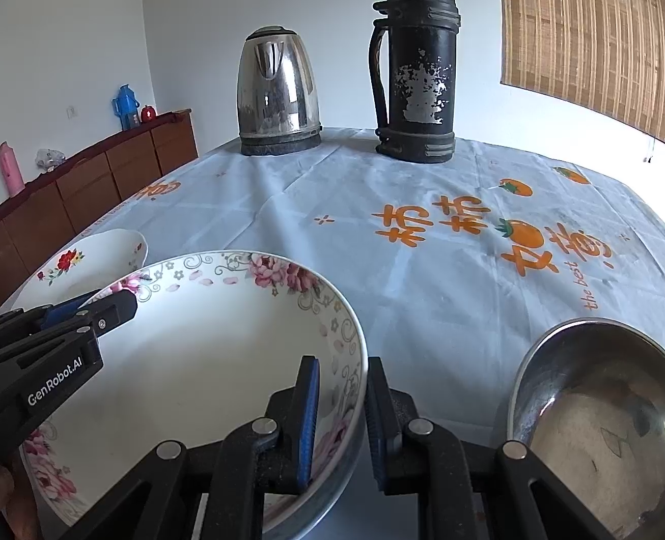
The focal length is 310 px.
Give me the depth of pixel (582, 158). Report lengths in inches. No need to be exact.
49 in
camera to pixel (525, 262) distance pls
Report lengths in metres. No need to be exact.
0.25 m
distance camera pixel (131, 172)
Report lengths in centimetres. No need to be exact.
173 cm
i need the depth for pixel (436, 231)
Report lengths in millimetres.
290 mm
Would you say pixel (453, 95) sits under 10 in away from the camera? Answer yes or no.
no
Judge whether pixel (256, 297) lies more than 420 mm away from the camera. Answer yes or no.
no
